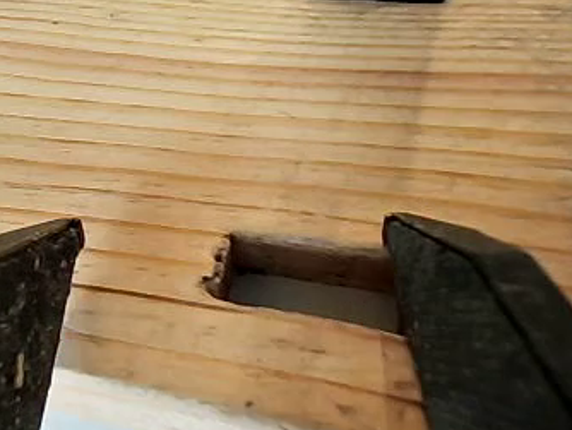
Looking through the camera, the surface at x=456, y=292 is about 3.0 inches away.
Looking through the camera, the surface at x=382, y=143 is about 5.0 inches away.
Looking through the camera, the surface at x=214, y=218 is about 4.5 inches away.
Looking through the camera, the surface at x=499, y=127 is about 5.1 inches away.
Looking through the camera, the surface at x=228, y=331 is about 3.8 inches away.
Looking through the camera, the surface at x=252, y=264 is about 4.5 inches away.
